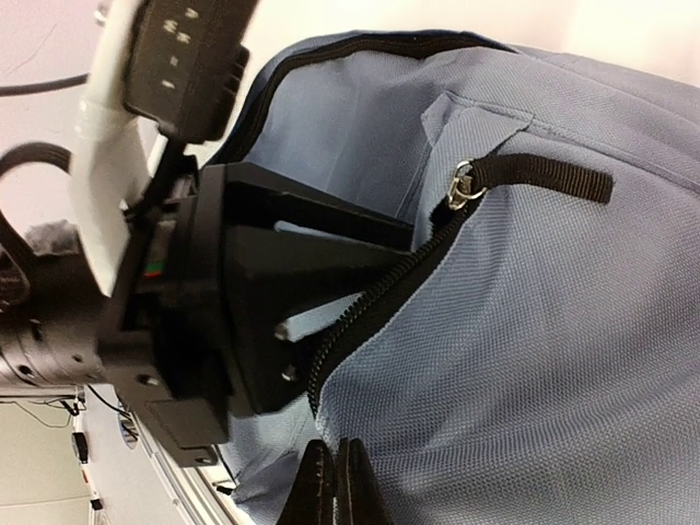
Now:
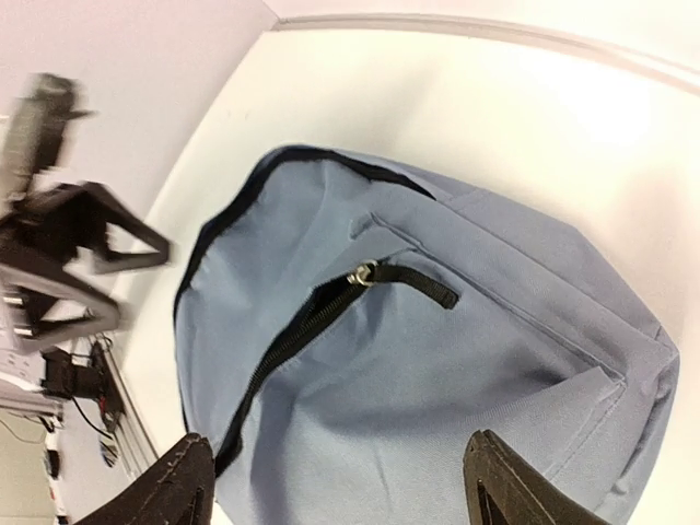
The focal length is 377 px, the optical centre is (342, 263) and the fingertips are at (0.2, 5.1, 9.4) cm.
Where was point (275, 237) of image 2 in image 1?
[299, 172]
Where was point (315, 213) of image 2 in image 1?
[351, 124]
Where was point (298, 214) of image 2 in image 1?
[325, 132]
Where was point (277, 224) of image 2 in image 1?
[297, 153]
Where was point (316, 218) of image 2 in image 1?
[354, 129]
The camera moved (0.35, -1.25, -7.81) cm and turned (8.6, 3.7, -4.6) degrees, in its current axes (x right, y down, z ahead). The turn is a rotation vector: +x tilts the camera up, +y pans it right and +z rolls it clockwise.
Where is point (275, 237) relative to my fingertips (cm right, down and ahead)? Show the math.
Same point in image 1: (299, 172)
Lens distortion: too large to triangulate
Depth by eye ~ 32.5 cm
Right of the camera = (x - centre x) * depth / focal length = (275 - 342) * 32.5 / 377 = -5.8 cm
Down from the camera = (y - centre y) * depth / focal length = (237 - 263) * 32.5 / 377 = -2.2 cm
From the fingertips = (right, down, depth) - fingertips = (-5.8, -2.2, 32.5) - (0.2, 5.1, 9.4) = (-6.0, -7.3, 23.1) cm
Between the fingers? no
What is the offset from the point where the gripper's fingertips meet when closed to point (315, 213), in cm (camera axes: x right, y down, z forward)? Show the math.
Same point in image 1: (351, 124)
Lens distortion: too large to triangulate
Depth by eye ~ 29.7 cm
Right of the camera = (x - centre x) * depth / focal length = (315 - 342) * 29.7 / 377 = -2.1 cm
Down from the camera = (y - centre y) * depth / focal length = (213 - 263) * 29.7 / 377 = -3.9 cm
From the fingertips = (right, down, depth) - fingertips = (-2.1, -3.9, 29.7) - (0.2, 5.1, 9.4) = (-2.3, -9.0, 20.3) cm
Between the fingers? no
